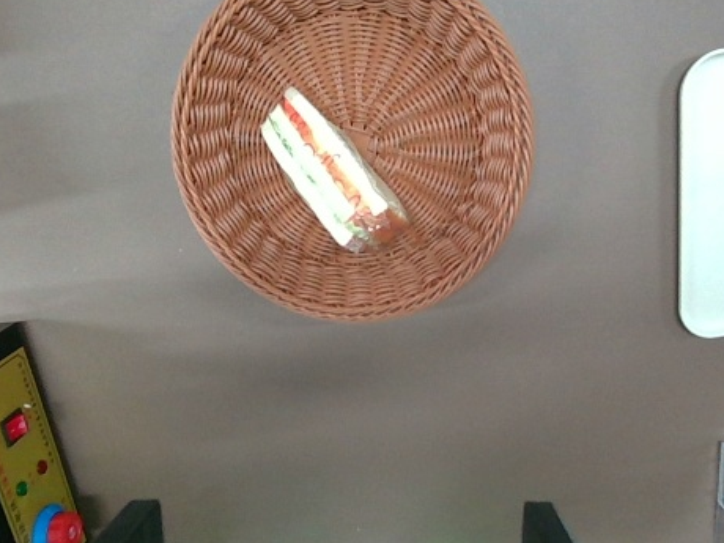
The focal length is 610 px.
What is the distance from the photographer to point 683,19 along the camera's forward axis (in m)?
0.520

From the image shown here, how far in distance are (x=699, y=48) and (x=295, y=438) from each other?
530 millimetres

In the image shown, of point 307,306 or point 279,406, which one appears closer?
point 307,306

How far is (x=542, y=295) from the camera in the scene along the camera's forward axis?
23.13 inches

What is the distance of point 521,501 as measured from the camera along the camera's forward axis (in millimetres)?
651

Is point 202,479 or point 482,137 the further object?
point 202,479

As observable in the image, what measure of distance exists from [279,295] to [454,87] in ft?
0.766

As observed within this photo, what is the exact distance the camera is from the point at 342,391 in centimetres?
62.3

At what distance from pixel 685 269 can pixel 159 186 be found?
0.501m

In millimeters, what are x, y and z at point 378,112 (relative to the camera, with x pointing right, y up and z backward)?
(15, 136, -536)

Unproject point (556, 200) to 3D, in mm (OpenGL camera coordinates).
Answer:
(181, 65, -564)

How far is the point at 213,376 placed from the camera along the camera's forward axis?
0.623 m

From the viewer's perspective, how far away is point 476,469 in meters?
0.642

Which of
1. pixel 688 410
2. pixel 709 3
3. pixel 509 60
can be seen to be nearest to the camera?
pixel 509 60

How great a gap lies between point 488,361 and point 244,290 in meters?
0.252

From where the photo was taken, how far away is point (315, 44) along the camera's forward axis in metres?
0.527

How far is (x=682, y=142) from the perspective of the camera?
541 millimetres

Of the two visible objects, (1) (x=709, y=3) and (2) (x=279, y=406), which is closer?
(1) (x=709, y=3)

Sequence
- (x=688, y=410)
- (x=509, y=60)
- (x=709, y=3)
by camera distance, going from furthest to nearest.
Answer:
(x=688, y=410) → (x=709, y=3) → (x=509, y=60)

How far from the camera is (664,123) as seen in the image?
54.2 cm

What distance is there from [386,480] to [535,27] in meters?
0.468

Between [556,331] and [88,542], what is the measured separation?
0.565 meters

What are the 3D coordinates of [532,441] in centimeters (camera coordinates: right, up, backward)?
(18.2, -18.1, -63.1)
